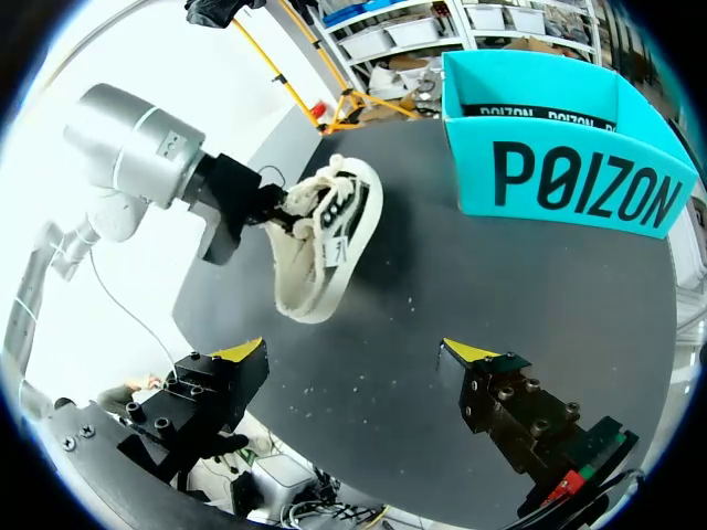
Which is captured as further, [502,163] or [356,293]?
[356,293]

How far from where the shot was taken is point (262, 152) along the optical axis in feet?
1.44

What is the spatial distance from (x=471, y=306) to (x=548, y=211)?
6.49 inches

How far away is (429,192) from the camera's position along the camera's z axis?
348 millimetres

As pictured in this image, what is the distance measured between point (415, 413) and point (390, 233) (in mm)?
250

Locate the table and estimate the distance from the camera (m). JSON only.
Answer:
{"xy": [420, 299], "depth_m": 0.278}

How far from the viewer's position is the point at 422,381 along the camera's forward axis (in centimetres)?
23.1

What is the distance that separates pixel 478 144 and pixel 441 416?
0.29 metres

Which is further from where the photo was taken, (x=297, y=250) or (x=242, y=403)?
(x=297, y=250)

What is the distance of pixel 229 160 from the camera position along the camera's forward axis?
0.21 m

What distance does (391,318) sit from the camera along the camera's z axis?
28.4 cm

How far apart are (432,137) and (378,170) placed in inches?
5.35

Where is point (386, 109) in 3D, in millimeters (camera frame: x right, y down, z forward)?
(291, -1443, 1855)

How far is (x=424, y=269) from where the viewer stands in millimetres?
294

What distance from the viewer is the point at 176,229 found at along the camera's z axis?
3.729 ft

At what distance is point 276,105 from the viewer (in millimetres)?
1549

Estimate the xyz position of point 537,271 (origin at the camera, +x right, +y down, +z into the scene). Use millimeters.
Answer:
(220, 10, 219)

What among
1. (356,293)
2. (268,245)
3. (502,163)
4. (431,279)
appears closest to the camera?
(502,163)
